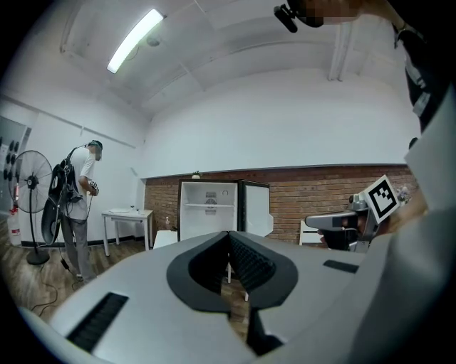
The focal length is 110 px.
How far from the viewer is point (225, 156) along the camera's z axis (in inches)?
51.38

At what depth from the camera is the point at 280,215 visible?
42.82 inches

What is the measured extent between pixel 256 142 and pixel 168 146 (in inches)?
60.96

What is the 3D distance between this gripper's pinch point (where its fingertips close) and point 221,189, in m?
0.804

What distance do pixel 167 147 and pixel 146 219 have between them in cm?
130.1

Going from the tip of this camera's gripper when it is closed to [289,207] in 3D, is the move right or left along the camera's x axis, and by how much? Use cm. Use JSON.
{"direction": "right", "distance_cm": 66.4}

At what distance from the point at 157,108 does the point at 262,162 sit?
9.095ft

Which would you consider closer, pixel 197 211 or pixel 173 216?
pixel 197 211

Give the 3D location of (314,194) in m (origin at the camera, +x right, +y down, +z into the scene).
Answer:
(0.944, 0.151, 0.977)

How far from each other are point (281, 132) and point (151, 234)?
2848 millimetres

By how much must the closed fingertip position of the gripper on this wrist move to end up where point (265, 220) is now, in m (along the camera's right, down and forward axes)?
(0.295, 0.276, 0.711)

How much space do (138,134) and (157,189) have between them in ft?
4.830

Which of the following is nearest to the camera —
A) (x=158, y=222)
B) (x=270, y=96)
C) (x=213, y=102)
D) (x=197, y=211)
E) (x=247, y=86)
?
(x=197, y=211)

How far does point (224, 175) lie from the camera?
141.0 centimetres

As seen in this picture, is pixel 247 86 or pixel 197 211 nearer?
pixel 197 211

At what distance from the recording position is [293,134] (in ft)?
3.349

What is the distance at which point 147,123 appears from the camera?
2219 millimetres

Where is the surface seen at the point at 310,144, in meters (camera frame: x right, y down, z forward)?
(0.874, -0.389, 0.940)

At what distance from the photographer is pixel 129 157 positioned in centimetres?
187.5

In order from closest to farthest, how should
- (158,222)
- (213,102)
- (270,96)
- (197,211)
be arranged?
(197,211) → (270,96) → (213,102) → (158,222)

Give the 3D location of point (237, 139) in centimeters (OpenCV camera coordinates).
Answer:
(12.3, -50.4, 126.7)

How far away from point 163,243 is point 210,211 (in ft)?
1.461

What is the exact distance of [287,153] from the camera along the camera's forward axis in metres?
1.031

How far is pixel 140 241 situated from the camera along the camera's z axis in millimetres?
1862

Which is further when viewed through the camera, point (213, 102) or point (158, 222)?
point (158, 222)

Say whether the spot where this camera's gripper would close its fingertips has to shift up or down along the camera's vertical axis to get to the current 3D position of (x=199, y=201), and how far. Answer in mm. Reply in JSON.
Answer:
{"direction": "down", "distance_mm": 130}

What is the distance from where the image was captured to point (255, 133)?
118.8 cm
